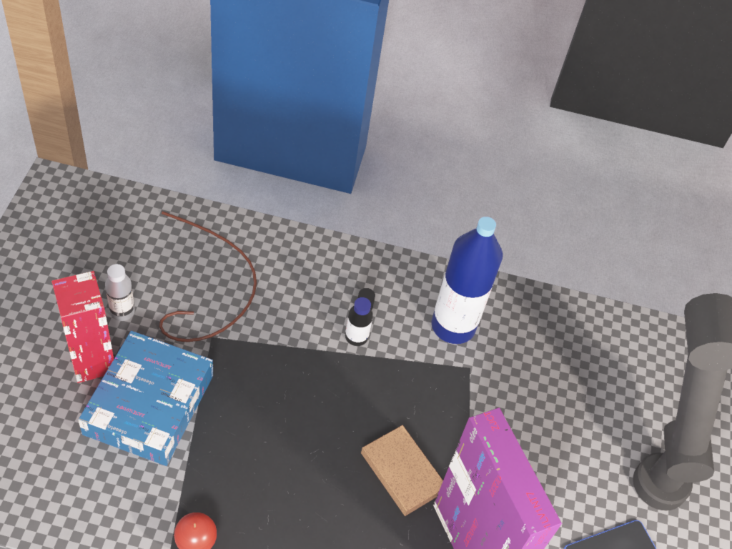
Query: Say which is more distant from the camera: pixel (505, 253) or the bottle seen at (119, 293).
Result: Pixel (505, 253)
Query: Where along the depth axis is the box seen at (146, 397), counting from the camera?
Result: 1.69 m
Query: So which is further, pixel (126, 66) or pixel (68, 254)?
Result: Pixel (126, 66)
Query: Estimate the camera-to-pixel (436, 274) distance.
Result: 1.98 m
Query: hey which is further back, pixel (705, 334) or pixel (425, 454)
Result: Pixel (425, 454)
